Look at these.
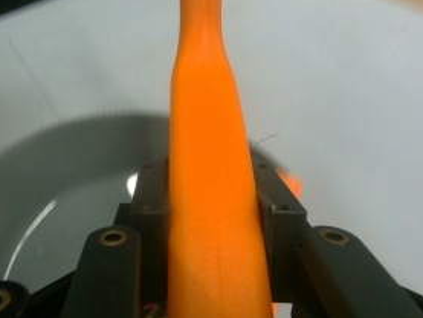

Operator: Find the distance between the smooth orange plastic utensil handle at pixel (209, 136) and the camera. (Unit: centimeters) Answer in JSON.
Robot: {"answer_cm": 9.5}
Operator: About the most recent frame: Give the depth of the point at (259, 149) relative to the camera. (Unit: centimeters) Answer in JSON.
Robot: {"answer_cm": 21.5}
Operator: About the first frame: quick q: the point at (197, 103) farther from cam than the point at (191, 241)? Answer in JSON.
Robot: {"answer": true}
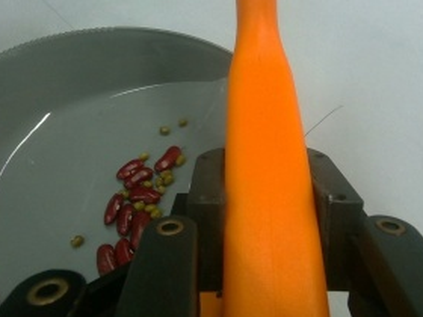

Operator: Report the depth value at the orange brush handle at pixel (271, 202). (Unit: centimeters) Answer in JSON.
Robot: {"answer_cm": 8.1}
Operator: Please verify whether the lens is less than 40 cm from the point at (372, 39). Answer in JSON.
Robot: {"answer": true}
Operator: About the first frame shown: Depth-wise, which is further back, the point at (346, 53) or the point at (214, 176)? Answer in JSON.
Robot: {"answer": "point at (346, 53)"}
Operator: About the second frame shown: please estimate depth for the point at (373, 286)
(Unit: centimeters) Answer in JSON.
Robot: {"answer_cm": 6.4}
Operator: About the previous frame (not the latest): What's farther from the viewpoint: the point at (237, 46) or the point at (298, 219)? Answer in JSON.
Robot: {"answer": "point at (237, 46)"}
